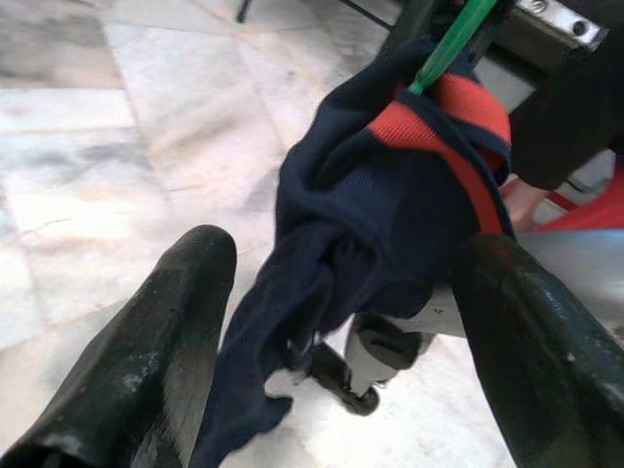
> In this picture, how far from the camera is point (173,272), in millimetres?
74
> Given point (136,87) and point (539,308), return the one farther from the camera.
point (136,87)
> camera to point (165,171) distance pls
[millimetres]
853
> Between point (505,352) and point (136,87), how far is it, in millimetres?
1019
> What depth does the camera see point (19,289) at, in millimetres?
676
